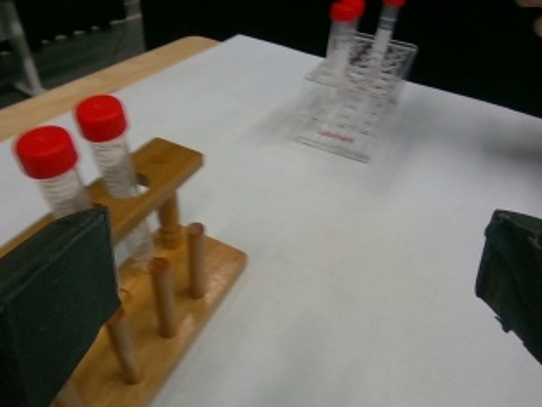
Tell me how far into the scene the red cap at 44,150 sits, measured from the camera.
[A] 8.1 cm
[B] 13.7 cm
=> B
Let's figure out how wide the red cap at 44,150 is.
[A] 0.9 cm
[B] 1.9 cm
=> B
